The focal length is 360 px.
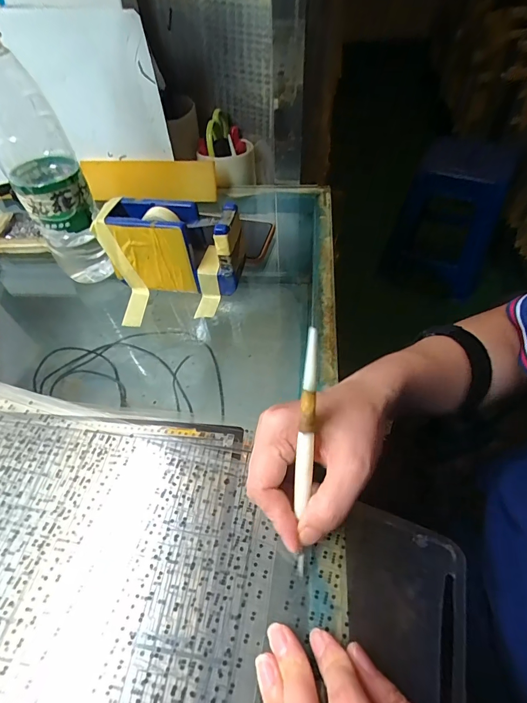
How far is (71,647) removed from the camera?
20.7 cm

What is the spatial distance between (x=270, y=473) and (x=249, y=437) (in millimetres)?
69

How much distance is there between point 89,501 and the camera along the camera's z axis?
0.839ft

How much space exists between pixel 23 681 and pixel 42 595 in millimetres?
39

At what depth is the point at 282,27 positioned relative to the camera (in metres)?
0.473

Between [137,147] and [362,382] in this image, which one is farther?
[137,147]

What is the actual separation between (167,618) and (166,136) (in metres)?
0.509

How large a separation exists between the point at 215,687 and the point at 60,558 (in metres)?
0.122

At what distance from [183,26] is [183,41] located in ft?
0.059

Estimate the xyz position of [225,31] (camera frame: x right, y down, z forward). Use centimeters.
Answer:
(-5.1, -43.1, 49.0)

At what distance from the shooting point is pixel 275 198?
1.712ft

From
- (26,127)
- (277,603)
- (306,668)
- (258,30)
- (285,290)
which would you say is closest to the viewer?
(306,668)

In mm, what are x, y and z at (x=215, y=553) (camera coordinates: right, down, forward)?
(-31, 129, 233)

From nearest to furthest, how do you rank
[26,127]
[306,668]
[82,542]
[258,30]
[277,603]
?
[306,668] → [277,603] → [82,542] → [26,127] → [258,30]

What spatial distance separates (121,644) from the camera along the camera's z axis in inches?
8.12

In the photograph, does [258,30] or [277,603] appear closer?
[277,603]

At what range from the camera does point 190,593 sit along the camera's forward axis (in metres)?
0.221

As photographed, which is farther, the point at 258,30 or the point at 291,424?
the point at 258,30

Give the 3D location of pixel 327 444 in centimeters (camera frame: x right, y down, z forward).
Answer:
(3.8, 5.6, 21.8)

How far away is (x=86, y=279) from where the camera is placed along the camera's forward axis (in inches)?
16.68

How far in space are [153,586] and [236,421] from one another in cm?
28.2

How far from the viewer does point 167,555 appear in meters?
0.233

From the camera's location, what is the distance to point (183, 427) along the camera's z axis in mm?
288
